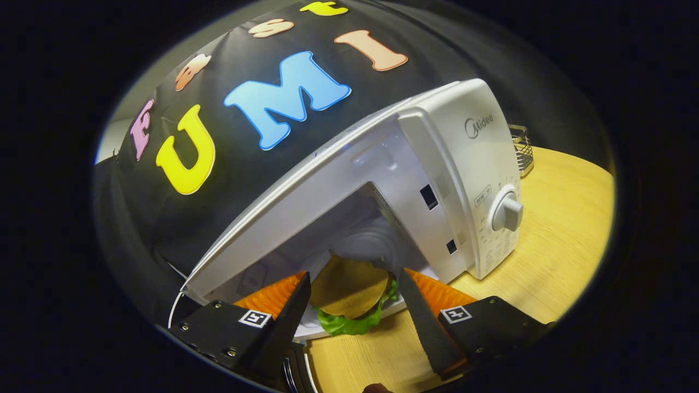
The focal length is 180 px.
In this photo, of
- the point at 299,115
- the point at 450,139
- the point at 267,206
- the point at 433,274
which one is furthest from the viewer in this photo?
the point at 299,115

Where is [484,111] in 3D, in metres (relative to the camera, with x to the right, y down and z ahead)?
(0.081, -0.066, 0.073)

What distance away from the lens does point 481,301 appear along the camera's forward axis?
0.067m

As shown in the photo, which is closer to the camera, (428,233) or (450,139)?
(450,139)

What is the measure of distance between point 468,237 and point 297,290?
0.145 m

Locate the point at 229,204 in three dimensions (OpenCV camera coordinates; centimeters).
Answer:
(-43.6, 0.3, 51.1)

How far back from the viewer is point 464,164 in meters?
0.089

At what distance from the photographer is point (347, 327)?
0.155 meters

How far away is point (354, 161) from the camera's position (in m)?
0.101

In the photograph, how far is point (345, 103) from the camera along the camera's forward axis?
47.5 cm

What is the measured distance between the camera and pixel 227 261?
0.362 feet

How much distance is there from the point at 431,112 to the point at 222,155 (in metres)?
0.627

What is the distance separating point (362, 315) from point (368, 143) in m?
0.195

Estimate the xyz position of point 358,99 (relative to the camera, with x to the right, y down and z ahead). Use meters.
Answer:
(0.012, -0.377, 0.472)

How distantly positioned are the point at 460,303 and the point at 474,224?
0.068 m

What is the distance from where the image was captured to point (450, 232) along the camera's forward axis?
0.146 metres

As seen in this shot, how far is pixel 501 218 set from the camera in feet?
0.362

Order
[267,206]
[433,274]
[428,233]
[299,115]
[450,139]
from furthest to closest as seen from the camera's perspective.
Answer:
[299,115] > [433,274] > [428,233] > [267,206] > [450,139]

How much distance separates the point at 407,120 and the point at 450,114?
0.026 meters

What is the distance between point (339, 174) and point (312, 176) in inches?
0.64

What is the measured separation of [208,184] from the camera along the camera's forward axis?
0.471m

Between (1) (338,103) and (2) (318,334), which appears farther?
(1) (338,103)

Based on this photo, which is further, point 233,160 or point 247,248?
point 233,160
